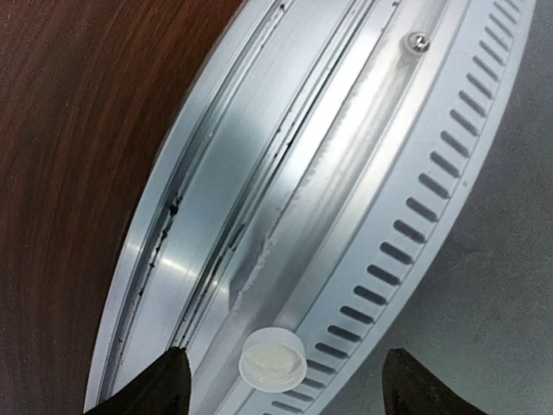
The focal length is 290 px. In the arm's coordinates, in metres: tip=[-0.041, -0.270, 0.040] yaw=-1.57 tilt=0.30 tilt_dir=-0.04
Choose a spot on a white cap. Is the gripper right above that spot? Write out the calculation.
White cap: pixel (273, 363)
Spot straight below the gripper: (286, 325)
Gap right in the image: about -0.006 m
Gap up in the image: about -0.023 m
Image right, in the arm's axes = (cos(yaw), sin(yaw)) = (cos(-1.57), sin(-1.57)) = (0.001, -1.000)
Image up, in the arm's axes = (-sin(yaw), cos(yaw)) = (1.000, 0.001)
Move = gap right * image right + gap up * image up = -0.006 * (0.001, -1.000) + (-0.023) * (1.000, 0.001) = (-0.023, 0.006) m
Goal = tip + move = (-0.041, -0.270) + (-0.023, 0.006) = (-0.064, -0.264) m
Distance to move = sqrt((-0.023)^2 + 0.006^2) = 0.024 m
Lined up (within 0.02 m)? 0.024 >= 0.02, so no
